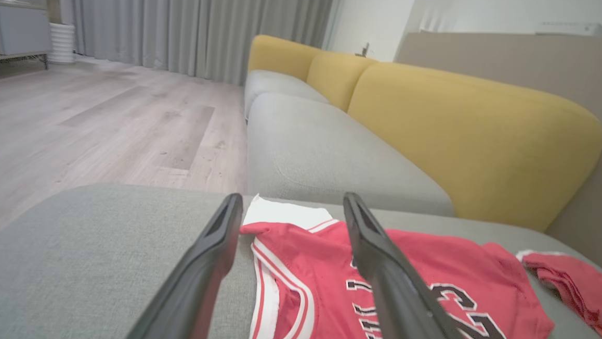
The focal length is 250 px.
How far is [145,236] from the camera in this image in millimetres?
290

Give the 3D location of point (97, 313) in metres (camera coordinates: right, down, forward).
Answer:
(-0.175, 0.123, 0.199)

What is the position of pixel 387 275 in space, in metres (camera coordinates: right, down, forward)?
(0.024, 0.029, 0.069)

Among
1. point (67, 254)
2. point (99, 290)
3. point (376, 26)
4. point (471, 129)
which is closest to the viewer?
point (99, 290)

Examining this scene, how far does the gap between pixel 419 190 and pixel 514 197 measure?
0.833 ft

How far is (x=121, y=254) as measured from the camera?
259 mm

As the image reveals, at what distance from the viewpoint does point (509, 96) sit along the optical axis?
28.81 inches

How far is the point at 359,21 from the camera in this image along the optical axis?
8.027 feet

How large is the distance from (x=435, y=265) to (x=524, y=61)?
1.069 meters

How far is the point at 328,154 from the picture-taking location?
2.417ft

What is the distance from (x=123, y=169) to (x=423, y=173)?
1179 mm

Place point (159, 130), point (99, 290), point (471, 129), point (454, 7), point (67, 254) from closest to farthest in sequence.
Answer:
point (99, 290), point (67, 254), point (471, 129), point (159, 130), point (454, 7)

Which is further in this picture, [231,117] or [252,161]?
[231,117]

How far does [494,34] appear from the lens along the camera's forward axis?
1.117 metres

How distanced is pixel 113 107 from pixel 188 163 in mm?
906

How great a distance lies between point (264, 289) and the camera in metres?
0.253

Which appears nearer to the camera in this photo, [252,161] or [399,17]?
[252,161]

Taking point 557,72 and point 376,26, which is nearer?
point 557,72

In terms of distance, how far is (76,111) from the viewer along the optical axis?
4.754 ft

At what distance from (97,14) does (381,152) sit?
3655 millimetres

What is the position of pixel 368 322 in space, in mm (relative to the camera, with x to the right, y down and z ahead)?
(67, 152, 244)

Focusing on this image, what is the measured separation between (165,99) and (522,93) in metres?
2.269

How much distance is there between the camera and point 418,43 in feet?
5.264
